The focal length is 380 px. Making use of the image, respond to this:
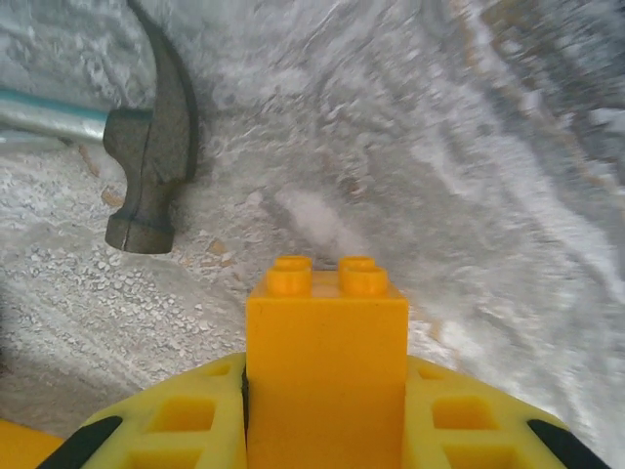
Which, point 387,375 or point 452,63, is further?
point 452,63

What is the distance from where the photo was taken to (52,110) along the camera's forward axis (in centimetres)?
10.4

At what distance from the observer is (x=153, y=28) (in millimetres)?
106

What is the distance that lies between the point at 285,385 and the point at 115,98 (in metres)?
0.096

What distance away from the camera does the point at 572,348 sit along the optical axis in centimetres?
12.3

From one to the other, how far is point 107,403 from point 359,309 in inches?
3.86

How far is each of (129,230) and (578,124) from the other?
0.137m

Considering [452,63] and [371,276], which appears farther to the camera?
[452,63]

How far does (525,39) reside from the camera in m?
0.116

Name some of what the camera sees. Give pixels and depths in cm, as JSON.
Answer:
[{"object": "orange brick", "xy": [324, 362], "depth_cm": 7.3}, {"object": "hammer", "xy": [154, 147], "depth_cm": 10.0}]

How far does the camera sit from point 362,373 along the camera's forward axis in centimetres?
7.3

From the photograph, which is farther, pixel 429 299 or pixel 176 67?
pixel 429 299

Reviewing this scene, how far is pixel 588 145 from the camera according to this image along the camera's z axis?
0.389 feet

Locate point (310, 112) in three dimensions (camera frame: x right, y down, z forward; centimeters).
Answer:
(-0.2, -3.7, 11.6)

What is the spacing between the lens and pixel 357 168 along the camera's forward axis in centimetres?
11.7

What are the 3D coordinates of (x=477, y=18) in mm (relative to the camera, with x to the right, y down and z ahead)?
(48, -66, 115)

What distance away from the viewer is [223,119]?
11.5 centimetres

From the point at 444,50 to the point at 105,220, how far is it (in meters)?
0.115
